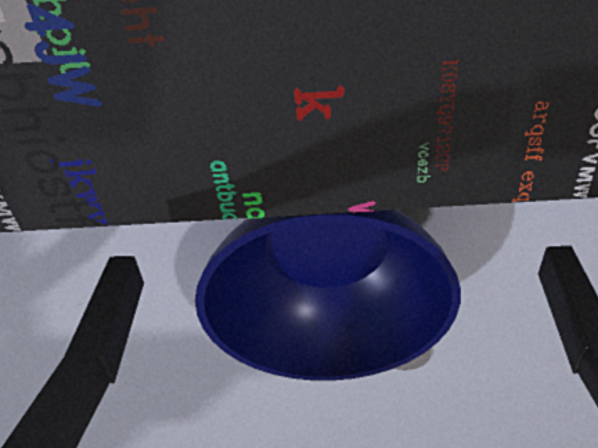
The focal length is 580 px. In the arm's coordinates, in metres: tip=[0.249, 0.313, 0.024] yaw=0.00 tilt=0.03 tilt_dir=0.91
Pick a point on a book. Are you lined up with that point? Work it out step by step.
Book: at (321, 11)
Where the gripper would land: (333, 141)
Gap right in the picture ≈ -0.003 m
Gap up in the picture ≈ 0.063 m
Picture right, in the arm's axes = (cos(yaw), sin(yaw)) = (cos(0.00), sin(0.00)) = (1.000, 0.000)
Picture up, in the arm's axes = (-sin(yaw), cos(yaw)) = (0.000, 1.000)
Move = gap right · picture right + gap up · picture up = -0.003 · (1.000, 0.000) + 0.063 · (0.000, 1.000) = (-0.003, 0.063) m
Goal = tip + move = (0.249, 0.313) + (-0.003, 0.063) = (0.246, 0.376) m
Length of the move = √((-0.003)² + 0.063²) = 0.063 m
Lined up (within 0.02 m)? 0.063 ≥ 0.02, so no
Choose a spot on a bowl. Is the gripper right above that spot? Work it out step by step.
Bowl: at (328, 293)
Where the gripper would land: (333, 141)
Gap right in the picture ≈ -0.004 m
Gap up in the picture ≈ -0.072 m
Picture right, in the arm's axes = (cos(yaw), sin(yaw)) = (cos(0.00), sin(0.00)) = (1.000, 0.000)
Picture up, in the arm's axes = (-sin(yaw), cos(yaw)) = (0.000, 1.000)
Move = gap right · picture right + gap up · picture up = -0.004 · (1.000, 0.000) + (-0.072) · (0.000, 1.000) = (-0.004, -0.072) m
Goal = tip + move = (0.249, 0.313) + (-0.004, -0.072) = (0.245, 0.241) m
Length of the move = √((-0.004)² + (-0.072)²) = 0.072 m
Lined up (within 0.02 m)? 0.072 ≥ 0.02, so no
